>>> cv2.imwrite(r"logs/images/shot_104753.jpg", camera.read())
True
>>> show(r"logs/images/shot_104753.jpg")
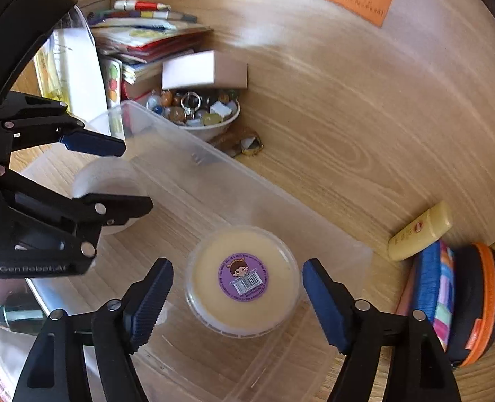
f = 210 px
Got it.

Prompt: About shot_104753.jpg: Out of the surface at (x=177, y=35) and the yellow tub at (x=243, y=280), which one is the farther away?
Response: The surface at (x=177, y=35).

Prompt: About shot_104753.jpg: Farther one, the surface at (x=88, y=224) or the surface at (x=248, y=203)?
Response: The surface at (x=248, y=203).

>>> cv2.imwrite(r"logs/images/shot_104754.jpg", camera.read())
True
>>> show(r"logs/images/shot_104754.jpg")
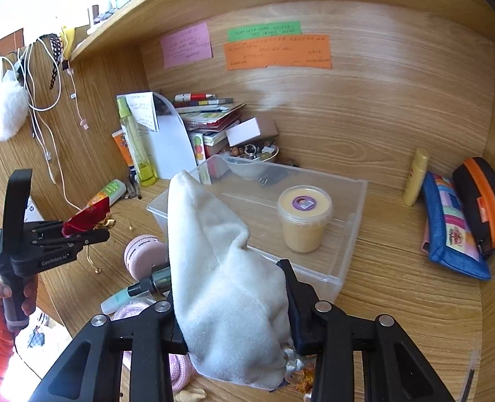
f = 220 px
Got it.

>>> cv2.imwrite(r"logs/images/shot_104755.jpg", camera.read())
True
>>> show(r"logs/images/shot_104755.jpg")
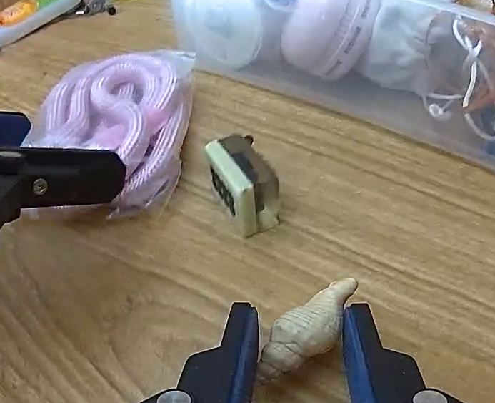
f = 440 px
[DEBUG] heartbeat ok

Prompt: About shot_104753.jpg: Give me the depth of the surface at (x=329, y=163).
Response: Approx. 0.256 metres.

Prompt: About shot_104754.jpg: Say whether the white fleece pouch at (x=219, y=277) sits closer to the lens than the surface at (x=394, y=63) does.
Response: Yep.

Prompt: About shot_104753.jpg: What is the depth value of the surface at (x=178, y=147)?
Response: Approx. 0.176 metres.

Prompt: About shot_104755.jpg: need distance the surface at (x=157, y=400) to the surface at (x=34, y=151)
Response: Approx. 0.089 metres.

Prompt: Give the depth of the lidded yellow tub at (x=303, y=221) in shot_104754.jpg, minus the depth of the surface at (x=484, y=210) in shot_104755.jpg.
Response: 0.059 metres.

